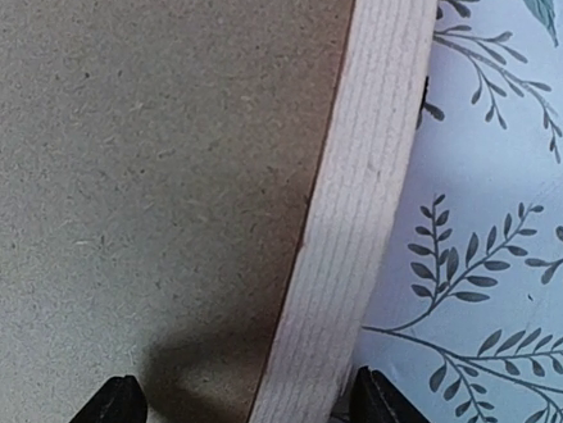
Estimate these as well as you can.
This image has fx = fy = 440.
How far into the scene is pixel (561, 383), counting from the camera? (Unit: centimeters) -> About 9.2 cm
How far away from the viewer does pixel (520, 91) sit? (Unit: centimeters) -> About 9.0 cm
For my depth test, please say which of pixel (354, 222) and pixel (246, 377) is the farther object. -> Pixel (246, 377)
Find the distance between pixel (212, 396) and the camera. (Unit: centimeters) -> About 10.6 cm
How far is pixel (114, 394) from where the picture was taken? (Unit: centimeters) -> About 8.5 cm
